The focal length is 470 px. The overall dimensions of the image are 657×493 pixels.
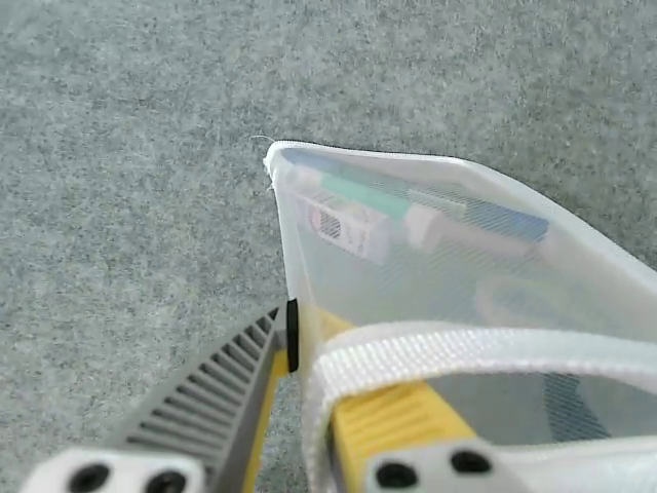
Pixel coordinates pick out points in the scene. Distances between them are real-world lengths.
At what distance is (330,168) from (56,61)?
171 millimetres

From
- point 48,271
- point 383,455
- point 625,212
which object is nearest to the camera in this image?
point 383,455

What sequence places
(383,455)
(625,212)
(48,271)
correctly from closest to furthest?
1. (383,455)
2. (48,271)
3. (625,212)

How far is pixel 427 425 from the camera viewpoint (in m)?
0.084

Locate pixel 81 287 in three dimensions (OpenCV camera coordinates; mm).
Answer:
(-138, 26, 272)

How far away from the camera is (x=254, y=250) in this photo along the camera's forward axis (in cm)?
28.2

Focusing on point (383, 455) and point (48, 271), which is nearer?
point (383, 455)

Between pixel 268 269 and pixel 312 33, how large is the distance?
0.147 metres

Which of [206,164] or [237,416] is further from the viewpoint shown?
[206,164]

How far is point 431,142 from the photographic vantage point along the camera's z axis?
29.3 cm

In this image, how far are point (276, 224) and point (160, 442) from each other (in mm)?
209

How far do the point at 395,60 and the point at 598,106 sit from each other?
137mm

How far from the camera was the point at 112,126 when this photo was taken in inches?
10.82

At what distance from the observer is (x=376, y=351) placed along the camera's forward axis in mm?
98

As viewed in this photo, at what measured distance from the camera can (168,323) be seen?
0.276 meters

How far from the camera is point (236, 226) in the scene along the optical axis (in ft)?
0.921

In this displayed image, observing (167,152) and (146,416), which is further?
(167,152)

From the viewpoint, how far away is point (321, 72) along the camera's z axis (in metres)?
0.287

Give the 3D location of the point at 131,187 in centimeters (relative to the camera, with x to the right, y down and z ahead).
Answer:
(-11.0, -3.3, 27.6)

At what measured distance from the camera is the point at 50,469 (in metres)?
0.068

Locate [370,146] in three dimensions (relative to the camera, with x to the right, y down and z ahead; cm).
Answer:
(3.1, -6.0, 28.9)

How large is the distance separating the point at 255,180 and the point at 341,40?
0.101 metres
